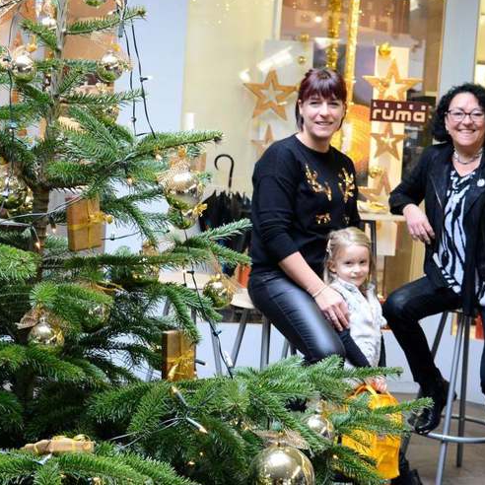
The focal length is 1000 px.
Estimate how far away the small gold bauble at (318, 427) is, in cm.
227.5
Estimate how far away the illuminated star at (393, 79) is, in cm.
633.6
